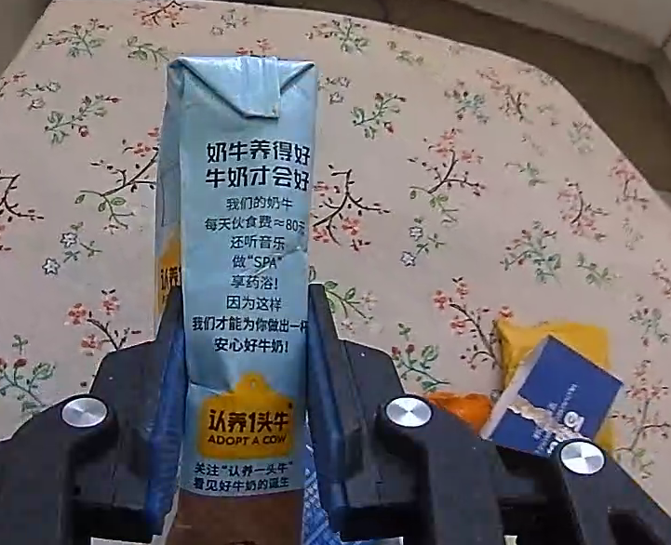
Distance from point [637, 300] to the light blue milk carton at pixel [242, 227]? 14.9 inches
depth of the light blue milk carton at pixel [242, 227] 4.0 inches
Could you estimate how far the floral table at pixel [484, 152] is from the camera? 15.9 inches
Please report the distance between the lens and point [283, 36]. 15.6 inches
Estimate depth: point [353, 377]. 3.7 inches
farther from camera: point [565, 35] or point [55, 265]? point [565, 35]
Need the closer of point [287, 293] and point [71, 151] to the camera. point [287, 293]
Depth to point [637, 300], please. 15.3 inches
